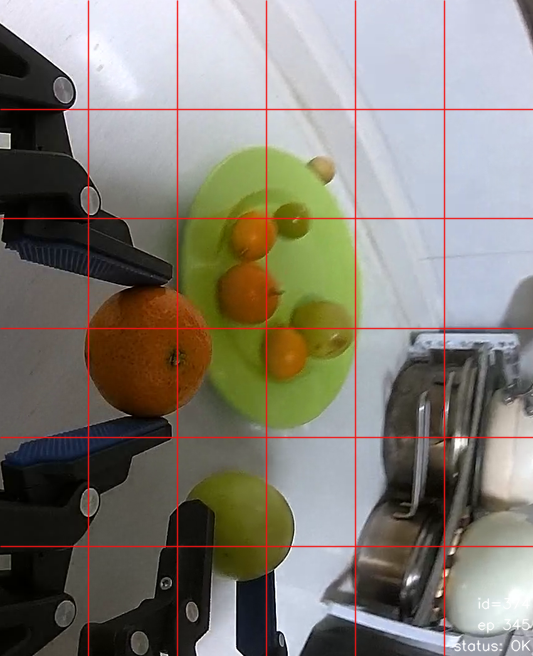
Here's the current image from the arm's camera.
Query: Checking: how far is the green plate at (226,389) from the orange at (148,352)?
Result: Roughly 14.1 cm
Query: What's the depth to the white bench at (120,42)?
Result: Roughly 19.4 cm
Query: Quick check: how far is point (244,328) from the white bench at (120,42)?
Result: Roughly 22.6 cm
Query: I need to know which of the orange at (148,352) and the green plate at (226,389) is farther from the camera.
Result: The green plate
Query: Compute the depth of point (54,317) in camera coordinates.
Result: Roughly 17.4 cm
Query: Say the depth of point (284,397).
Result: Roughly 29.4 cm
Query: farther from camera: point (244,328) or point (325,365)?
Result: Point (325,365)
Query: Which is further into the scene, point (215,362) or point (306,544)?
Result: Point (306,544)
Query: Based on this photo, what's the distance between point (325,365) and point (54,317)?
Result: Roughly 23.3 cm
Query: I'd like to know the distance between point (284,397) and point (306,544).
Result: Roughly 16.9 cm
